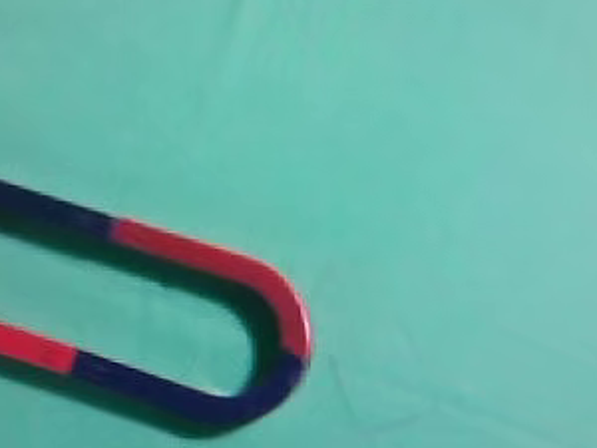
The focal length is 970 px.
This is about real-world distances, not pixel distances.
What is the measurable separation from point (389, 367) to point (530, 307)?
0.208 feet

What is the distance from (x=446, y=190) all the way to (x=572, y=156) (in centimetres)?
5.3

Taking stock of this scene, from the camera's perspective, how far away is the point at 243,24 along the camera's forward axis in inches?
17.27

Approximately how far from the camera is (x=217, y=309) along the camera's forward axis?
0.420 m

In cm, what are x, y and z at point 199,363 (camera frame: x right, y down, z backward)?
(-4.3, 6.0, -41.8)

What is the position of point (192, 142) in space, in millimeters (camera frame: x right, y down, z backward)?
(-47, -36, -432)

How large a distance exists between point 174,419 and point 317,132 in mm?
139

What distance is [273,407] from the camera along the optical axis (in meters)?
0.403

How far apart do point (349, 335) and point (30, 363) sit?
13.7 cm

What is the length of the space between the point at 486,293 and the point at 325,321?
0.068 m

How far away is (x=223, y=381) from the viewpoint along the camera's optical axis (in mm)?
416

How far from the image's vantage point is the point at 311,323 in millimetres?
416

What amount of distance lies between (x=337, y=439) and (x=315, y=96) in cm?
14.8

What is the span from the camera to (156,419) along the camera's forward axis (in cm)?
40.9

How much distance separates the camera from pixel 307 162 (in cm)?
42.9

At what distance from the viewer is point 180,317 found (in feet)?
1.383

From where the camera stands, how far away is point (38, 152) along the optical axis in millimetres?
435

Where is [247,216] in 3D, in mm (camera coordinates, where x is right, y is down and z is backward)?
(-22, -3, -426)
